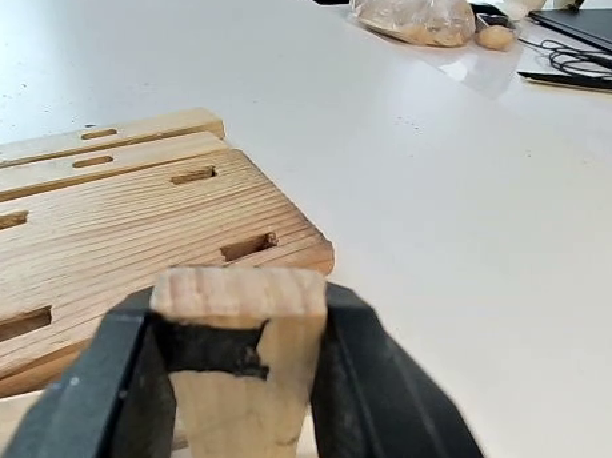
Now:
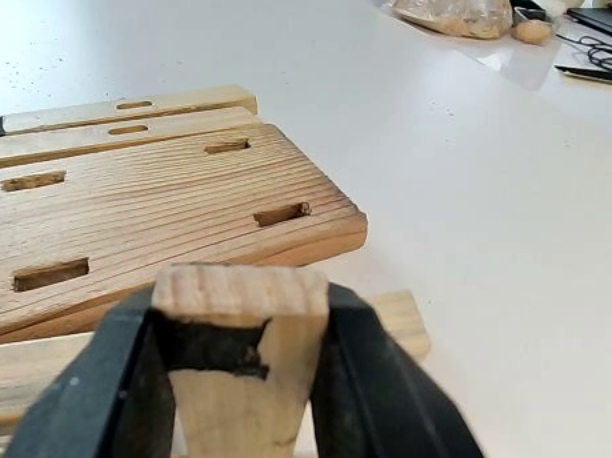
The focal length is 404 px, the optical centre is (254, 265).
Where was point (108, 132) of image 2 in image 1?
[73, 165]
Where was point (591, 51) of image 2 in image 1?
[552, 54]
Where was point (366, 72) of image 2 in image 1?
[333, 87]
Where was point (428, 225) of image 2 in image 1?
[396, 246]
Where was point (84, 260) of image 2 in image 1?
[47, 308]
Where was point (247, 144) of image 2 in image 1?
[213, 172]
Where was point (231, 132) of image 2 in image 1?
[197, 160]
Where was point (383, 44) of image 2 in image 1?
[349, 57]
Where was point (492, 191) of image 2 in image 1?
[458, 206]
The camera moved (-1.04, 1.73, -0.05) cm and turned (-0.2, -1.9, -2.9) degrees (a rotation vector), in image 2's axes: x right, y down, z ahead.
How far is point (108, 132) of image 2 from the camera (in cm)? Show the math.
In image 1: (73, 165)
Lens distortion: small
Corrected for the turn = (73, 165) rotated by (0.2, 1.9, 2.9) degrees = (94, 156)
Disparity in y = 156 - 132 = 24 px
Pixels from centre = 156 - 265 = -109 px
Depth = (focal length * move down - pixels from centre * move ahead) / disparity = (404 * 1.73 - (-109) * (-0.05)) / 24 = (698.92 - 5.45) / 24 = 693.47 / 24 = 28.9 cm
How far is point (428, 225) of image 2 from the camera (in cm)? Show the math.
In image 1: (396, 246)
Lens distortion: small
Corrected for the turn = (396, 246) rotated by (0.2, 1.9, 2.9) degrees = (412, 252)
Disparity in y = 252 - 225 = 27 px
Pixels from centre = 252 - 265 = -13 px
Depth = (focal length * move down - pixels from centre * move ahead) / disparity = (404 * 1.73 - (-13) * (-0.05)) / 27 = (698.92 - 0.65) / 27 = 698.27 / 27 = 25.9 cm
